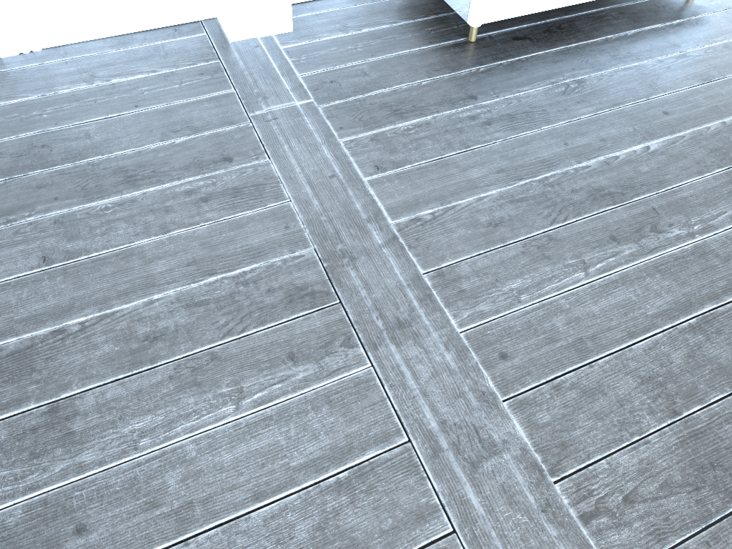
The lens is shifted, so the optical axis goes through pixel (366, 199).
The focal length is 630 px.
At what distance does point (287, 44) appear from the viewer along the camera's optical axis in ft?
7.04

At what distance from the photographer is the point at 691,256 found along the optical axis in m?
1.56

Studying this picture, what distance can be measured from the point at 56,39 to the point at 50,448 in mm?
1399

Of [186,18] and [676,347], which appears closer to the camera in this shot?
[676,347]

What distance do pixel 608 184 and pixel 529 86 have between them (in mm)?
466

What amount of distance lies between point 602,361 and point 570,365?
0.07 meters

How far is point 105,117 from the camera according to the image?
6.04ft

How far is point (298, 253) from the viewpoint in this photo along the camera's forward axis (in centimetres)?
152

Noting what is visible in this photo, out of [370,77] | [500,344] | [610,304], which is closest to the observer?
[500,344]

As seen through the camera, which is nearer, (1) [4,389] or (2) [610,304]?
(1) [4,389]

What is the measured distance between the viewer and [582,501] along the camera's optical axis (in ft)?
3.75

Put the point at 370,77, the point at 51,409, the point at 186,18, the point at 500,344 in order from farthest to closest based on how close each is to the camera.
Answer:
the point at 186,18
the point at 370,77
the point at 500,344
the point at 51,409

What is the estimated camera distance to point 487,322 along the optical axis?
4.62 ft

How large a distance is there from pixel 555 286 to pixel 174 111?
1.18 metres

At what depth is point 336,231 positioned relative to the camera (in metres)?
1.56

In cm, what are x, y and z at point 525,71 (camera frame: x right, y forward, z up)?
(53, 210, 43)

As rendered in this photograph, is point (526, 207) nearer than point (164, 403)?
No

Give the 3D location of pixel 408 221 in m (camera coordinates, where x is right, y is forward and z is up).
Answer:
(0.11, 1.60, -0.06)

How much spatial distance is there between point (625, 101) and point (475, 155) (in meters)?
0.58

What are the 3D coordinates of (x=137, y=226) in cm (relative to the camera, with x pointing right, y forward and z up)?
(-56, 155, -7)

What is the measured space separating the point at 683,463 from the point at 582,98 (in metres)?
1.15

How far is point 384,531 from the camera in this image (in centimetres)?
109

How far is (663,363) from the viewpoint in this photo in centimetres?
135
